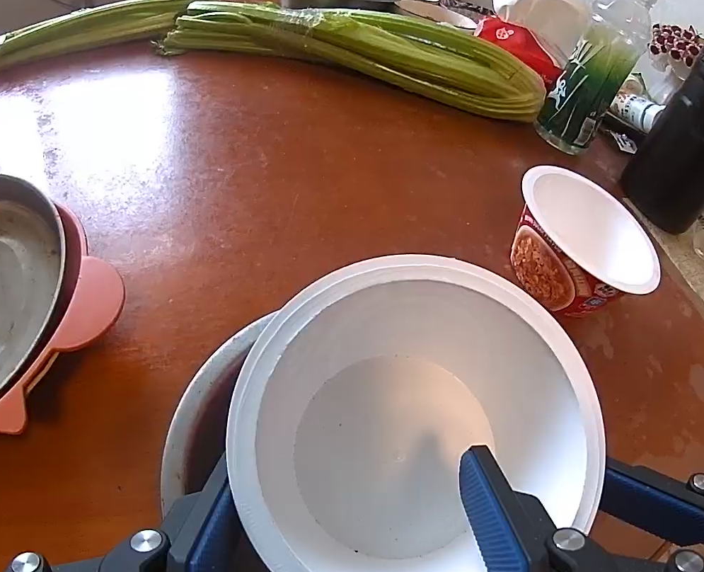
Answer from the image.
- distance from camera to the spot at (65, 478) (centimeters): 14.0
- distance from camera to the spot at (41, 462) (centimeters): 14.0
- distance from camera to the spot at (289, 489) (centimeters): 11.2
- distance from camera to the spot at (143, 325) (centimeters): 19.4
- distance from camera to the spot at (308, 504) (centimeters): 11.9
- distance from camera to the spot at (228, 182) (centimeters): 27.0
